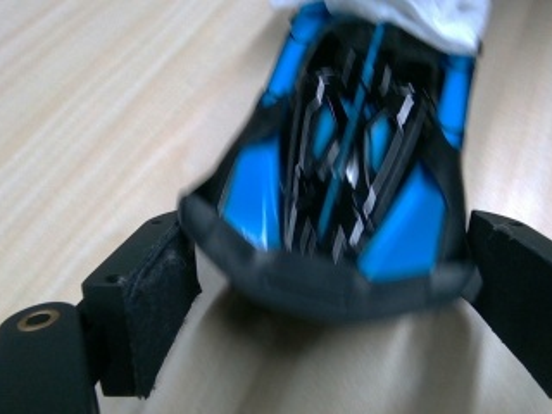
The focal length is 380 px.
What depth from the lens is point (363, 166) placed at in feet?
0.28

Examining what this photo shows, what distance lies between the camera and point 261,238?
7.9 cm

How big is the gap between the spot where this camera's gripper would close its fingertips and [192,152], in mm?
60

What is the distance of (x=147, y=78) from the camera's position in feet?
0.53

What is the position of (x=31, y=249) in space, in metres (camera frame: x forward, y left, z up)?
(0.127, 0.080, -0.014)

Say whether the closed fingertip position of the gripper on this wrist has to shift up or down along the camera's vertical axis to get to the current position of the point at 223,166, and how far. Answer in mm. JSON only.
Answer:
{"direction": "up", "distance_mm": 17}

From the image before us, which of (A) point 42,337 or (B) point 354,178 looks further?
(B) point 354,178

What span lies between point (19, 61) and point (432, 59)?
0.18m

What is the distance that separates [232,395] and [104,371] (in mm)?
45

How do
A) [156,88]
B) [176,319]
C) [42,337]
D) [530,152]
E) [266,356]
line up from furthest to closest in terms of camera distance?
1. [156,88]
2. [530,152]
3. [266,356]
4. [176,319]
5. [42,337]

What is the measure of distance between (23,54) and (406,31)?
17.0 centimetres

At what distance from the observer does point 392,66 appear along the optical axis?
0.10m

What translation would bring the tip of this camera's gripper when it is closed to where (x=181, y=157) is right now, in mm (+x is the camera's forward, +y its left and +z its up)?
(26, 50, 26)

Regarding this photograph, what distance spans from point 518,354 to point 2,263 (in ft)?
0.49

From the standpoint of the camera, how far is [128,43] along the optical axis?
0.17m

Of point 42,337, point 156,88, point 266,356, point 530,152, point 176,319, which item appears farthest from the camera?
point 156,88

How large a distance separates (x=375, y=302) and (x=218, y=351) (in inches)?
2.22

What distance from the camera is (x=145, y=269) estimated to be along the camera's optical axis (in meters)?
0.07

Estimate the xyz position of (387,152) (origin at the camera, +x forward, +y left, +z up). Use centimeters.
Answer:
(8.7, -2.6, 1.3)

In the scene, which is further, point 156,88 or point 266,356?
point 156,88

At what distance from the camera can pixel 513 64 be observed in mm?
145

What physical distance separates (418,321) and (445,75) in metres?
0.07

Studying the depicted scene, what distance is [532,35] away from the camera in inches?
5.96

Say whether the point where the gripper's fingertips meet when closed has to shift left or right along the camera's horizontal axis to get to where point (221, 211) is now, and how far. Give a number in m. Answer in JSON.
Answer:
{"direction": "left", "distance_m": 0.028}

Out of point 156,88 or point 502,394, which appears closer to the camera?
point 502,394

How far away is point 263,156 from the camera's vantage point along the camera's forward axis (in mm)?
87

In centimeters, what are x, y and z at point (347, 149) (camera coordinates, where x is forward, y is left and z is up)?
(8.8, -1.7, 1.4)
